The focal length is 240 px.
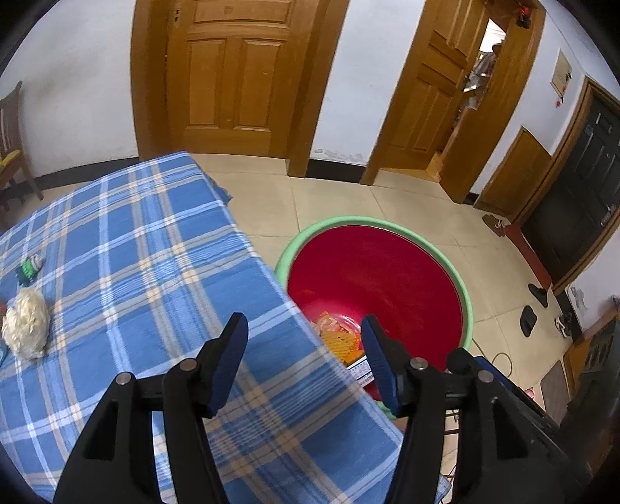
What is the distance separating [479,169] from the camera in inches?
54.14

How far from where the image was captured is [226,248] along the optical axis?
218mm

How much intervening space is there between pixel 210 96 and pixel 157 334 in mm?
1378

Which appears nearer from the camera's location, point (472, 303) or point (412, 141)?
point (472, 303)

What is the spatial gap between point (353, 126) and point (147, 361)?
1.289 m

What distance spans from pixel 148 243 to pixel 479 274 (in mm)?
1501

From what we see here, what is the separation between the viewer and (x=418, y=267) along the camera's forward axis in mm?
324

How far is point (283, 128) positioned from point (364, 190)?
0.619 meters

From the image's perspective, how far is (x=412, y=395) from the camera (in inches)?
2.52

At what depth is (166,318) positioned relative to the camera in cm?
16.1

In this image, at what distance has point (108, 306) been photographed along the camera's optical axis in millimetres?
150

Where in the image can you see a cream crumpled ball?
(27, 328)

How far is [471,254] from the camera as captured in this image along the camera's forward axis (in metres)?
1.231

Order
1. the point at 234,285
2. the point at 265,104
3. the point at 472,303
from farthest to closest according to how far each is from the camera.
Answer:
the point at 265,104
the point at 472,303
the point at 234,285

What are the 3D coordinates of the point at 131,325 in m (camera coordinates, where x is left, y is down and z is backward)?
(0.141, 0.055, -0.148)

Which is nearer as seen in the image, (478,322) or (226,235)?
(226,235)

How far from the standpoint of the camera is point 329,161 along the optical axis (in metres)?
1.265

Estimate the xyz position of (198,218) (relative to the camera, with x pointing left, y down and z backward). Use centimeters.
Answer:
(11.7, -4.2, -23.7)

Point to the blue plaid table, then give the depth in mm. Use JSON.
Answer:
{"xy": [136, 248], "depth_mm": 194}
